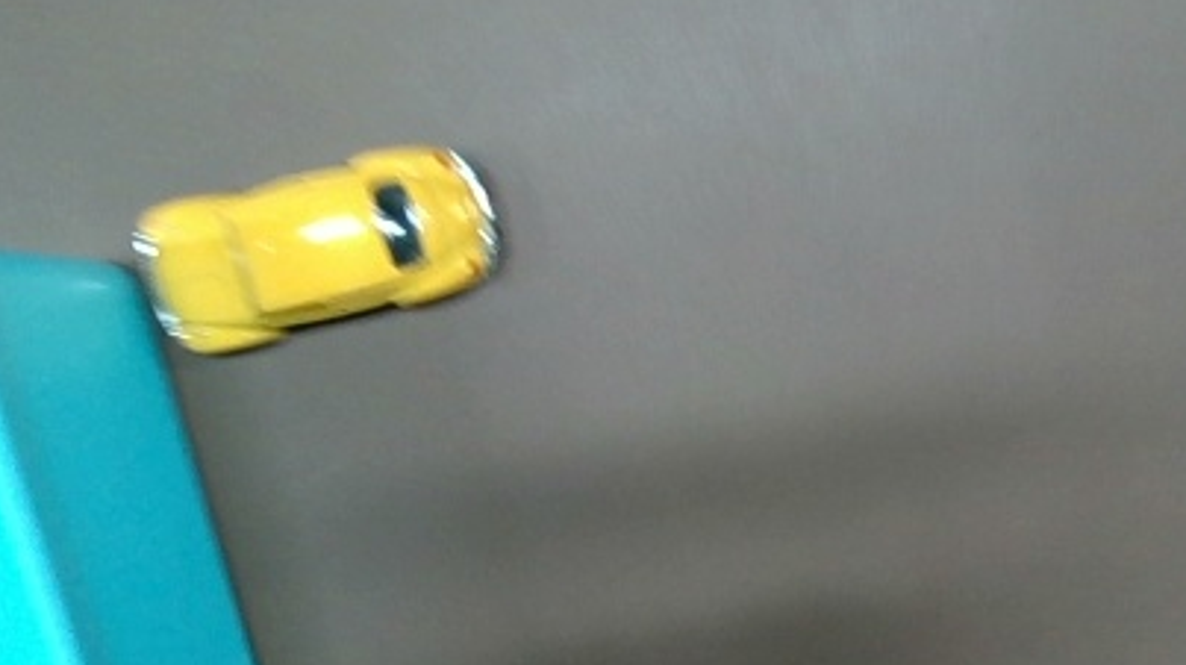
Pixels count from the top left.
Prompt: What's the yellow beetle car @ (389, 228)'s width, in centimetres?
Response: Approximately 4.4 centimetres.

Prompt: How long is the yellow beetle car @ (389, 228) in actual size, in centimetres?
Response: About 10.8 centimetres, I think.

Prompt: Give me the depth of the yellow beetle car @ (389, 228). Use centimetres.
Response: I'd estimate 34.2 centimetres.

